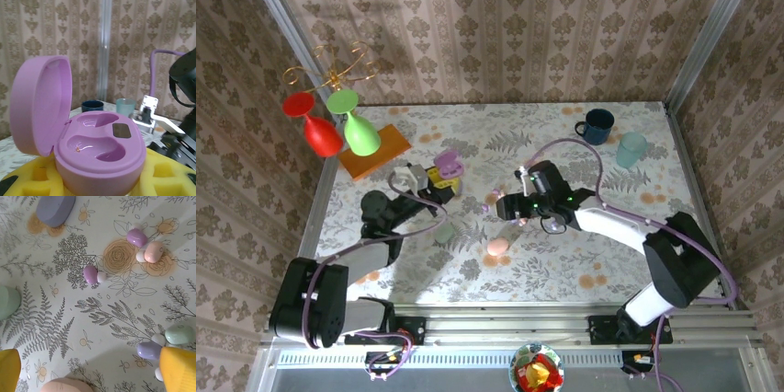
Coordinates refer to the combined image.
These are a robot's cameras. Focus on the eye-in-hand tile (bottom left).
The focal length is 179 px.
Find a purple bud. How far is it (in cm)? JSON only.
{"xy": [136, 237], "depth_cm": 17.8}
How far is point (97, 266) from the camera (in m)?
0.208
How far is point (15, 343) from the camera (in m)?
0.245
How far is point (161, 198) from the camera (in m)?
0.187
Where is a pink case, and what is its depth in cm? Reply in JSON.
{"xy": [66, 390], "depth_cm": 17.0}
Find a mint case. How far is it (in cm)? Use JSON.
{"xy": [1, 303], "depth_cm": 23.5}
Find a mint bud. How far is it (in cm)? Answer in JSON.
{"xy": [179, 333], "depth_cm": 14.6}
